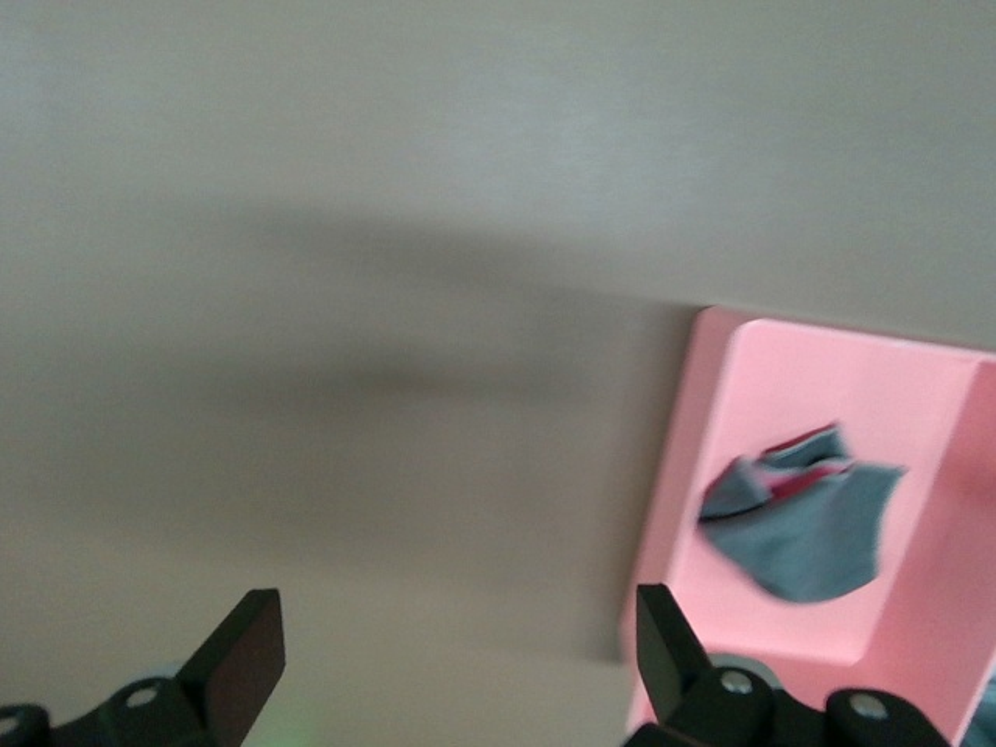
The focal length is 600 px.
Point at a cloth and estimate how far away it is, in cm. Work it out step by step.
Pixel: (794, 514)
Opposite edges: (733, 462), (877, 558)
Apparent size = √((877 - 733)² + (558 - 462)²) = 173 px
Actual size ≈ 13.8 cm
Distance = focal length × actual size / apparent size = 600 × 13.8 / 173 = 47.9 cm
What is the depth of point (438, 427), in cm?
48.4
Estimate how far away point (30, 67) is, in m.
0.41
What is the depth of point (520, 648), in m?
0.54
